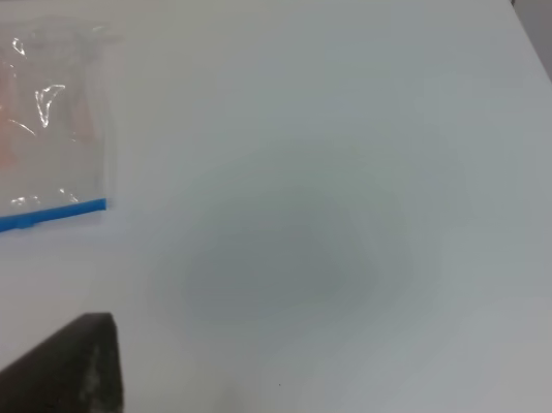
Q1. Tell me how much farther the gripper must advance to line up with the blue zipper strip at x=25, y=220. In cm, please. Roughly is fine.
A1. 32 cm.

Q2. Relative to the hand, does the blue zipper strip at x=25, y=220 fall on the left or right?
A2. Left.

